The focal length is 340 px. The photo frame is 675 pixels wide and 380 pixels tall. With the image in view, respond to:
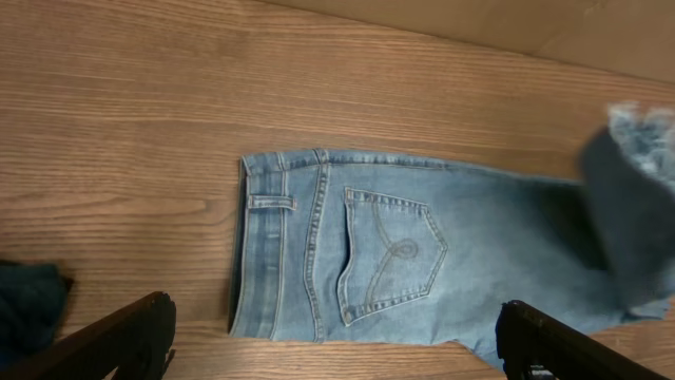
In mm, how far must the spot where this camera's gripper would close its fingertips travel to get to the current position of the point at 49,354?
62

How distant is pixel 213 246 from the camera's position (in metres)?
0.360

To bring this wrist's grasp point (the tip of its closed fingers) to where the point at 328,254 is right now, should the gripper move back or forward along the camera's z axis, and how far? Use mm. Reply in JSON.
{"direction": "forward", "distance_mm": 295}

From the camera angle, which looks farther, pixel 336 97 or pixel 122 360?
pixel 336 97

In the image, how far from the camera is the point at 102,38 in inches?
14.41

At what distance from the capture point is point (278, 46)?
0.422 m

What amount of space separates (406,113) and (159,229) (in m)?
0.326

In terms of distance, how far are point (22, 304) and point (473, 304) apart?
444 mm

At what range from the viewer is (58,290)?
28.5 cm

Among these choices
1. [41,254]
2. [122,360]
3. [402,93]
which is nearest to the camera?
[122,360]

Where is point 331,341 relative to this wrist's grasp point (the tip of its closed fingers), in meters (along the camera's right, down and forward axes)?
(-0.007, 0.132, 0.281)

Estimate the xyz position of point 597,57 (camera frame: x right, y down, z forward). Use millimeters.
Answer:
(418, -216, 548)

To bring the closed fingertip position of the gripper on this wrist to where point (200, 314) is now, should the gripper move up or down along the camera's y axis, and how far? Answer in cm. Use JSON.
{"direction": "down", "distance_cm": 9.1}

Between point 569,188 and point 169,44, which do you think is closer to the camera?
point 169,44

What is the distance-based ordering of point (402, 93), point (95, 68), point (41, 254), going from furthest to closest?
point (402, 93) → point (95, 68) → point (41, 254)

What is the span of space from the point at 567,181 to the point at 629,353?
25.9 cm

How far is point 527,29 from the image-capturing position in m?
0.482

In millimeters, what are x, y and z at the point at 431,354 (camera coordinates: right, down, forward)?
(111, 194, 405)

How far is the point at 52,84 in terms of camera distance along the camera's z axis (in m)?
0.345

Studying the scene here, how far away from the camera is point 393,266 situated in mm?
405

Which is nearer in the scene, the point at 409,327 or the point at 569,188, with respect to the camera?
the point at 409,327

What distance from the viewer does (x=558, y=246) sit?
467 mm

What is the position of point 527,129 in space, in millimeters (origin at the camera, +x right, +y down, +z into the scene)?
(283, -92, 511)

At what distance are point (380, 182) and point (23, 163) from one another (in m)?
0.367

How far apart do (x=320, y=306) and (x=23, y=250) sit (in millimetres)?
288

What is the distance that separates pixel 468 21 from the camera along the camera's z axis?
1.527ft

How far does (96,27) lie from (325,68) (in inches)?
10.04
